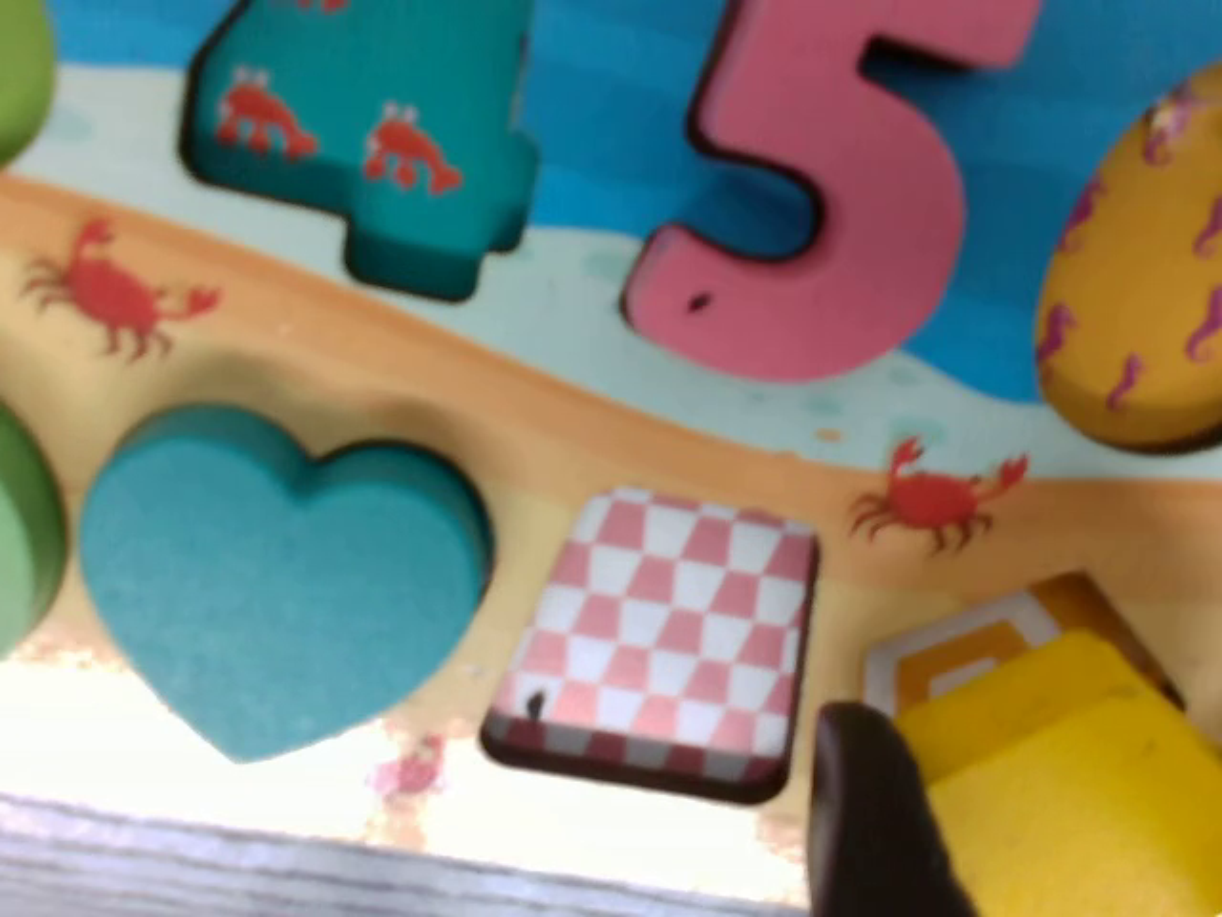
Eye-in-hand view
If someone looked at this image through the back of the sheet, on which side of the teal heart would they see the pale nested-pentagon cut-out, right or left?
left
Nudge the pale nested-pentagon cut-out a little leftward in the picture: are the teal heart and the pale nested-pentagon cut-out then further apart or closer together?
closer together
